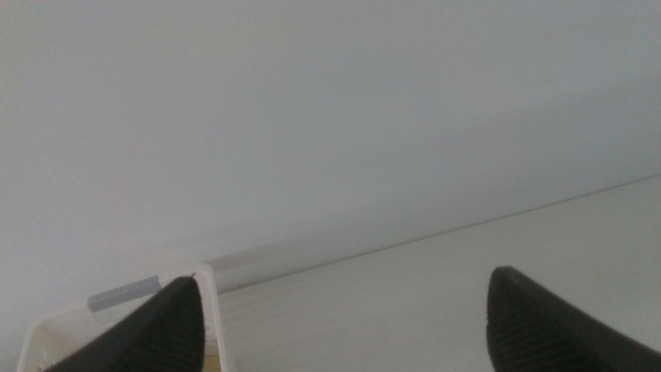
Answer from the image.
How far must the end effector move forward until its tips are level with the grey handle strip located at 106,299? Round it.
32 centimetres
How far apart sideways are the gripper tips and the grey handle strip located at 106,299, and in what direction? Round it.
left 24 centimetres
